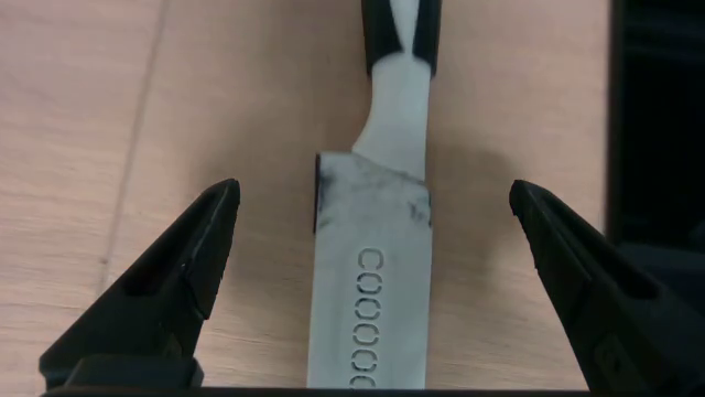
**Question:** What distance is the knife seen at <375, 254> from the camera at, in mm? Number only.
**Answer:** 123

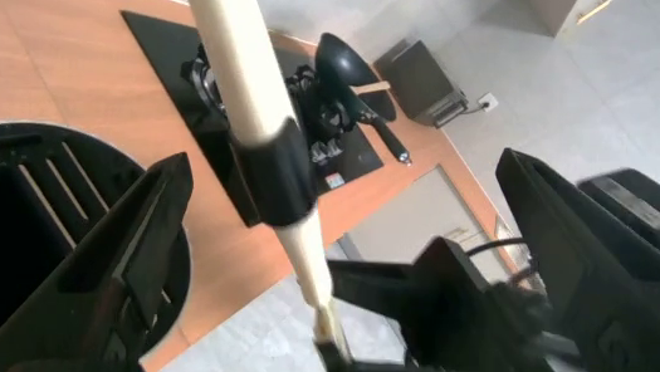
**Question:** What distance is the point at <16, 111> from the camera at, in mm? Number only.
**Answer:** 412

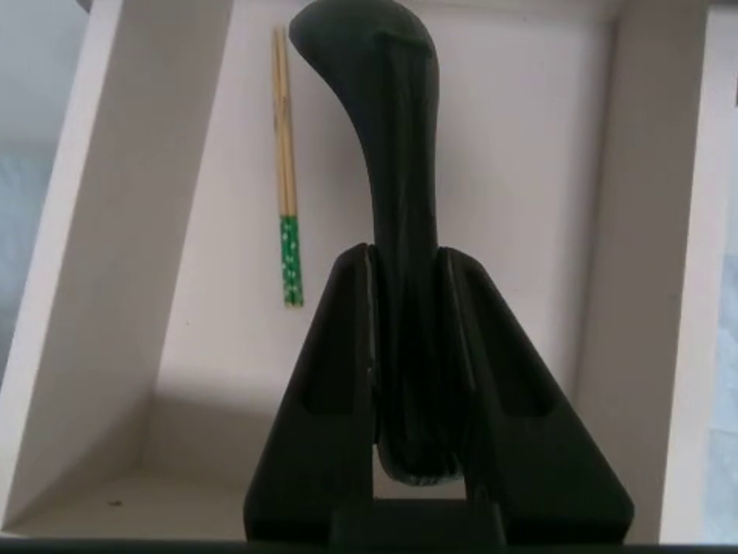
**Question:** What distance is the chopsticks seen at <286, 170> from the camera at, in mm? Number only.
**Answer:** 421

